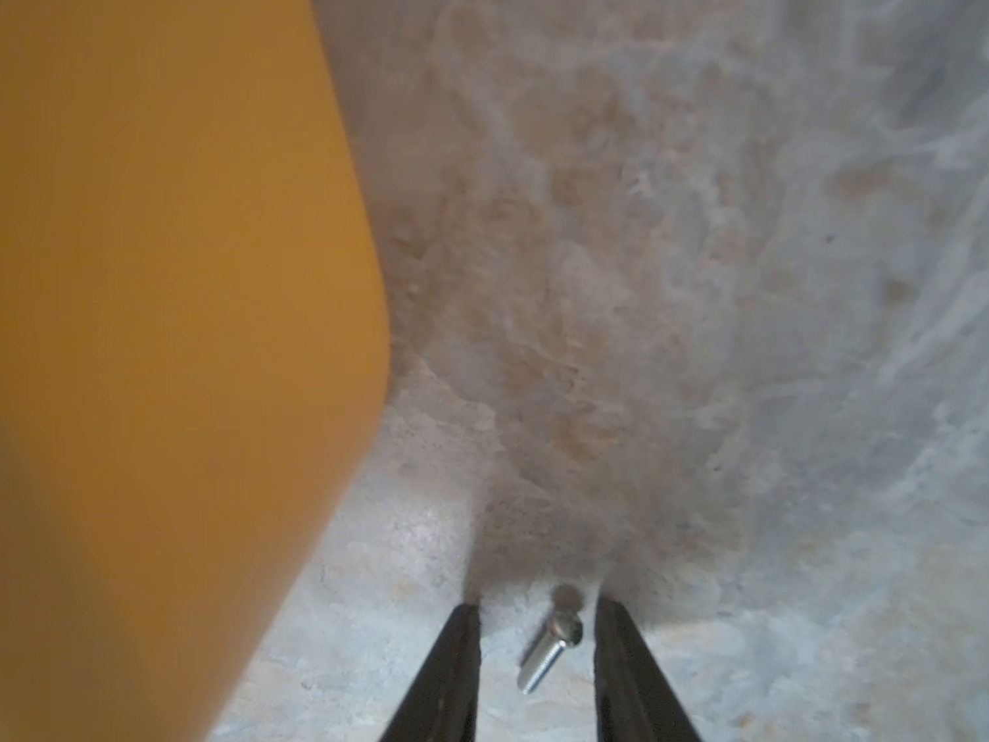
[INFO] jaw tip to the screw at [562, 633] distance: 0.006 metres
